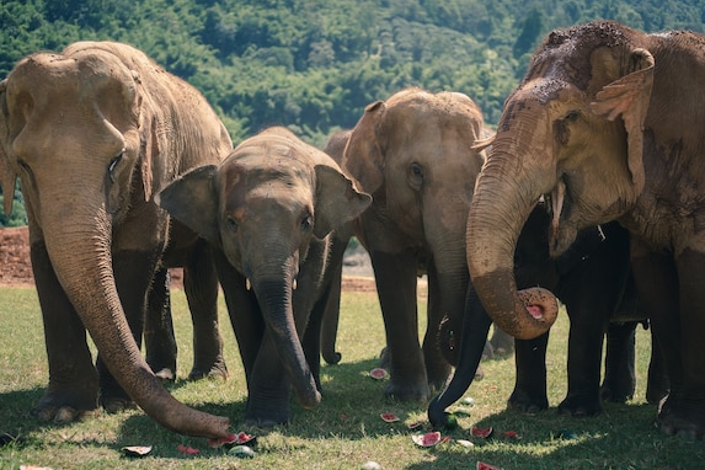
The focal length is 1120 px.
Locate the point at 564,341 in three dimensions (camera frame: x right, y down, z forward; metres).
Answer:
(2.98, 1.50, 15.70)

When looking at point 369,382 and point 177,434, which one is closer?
point 177,434

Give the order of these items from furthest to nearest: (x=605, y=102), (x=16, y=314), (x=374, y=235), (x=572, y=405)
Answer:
(x=16, y=314) → (x=374, y=235) → (x=572, y=405) → (x=605, y=102)

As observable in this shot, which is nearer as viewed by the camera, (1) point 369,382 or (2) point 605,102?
(2) point 605,102

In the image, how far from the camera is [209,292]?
1145 cm

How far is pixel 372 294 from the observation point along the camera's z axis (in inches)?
994

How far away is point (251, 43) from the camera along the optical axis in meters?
70.9

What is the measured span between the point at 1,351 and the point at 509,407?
5.79 meters

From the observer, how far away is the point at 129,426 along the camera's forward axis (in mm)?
7803

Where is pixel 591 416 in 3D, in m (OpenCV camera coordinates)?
(1.86, 1.42, 8.71)

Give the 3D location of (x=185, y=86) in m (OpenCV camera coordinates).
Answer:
(-1.64, -1.46, 10.98)

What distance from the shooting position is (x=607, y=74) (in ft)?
24.5

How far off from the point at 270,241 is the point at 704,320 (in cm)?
302

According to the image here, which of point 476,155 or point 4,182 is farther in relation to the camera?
point 476,155

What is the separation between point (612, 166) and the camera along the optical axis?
7.52 m

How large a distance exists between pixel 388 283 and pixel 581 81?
3.48m

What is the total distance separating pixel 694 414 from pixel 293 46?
2646 inches

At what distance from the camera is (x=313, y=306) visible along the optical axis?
946 cm

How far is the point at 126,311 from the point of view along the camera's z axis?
8740mm

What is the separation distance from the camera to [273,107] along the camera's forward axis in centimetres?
5681

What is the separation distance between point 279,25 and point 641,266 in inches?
2641

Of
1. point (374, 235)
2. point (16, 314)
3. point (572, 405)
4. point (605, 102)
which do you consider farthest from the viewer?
point (16, 314)

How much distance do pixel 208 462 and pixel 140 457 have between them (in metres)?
0.45
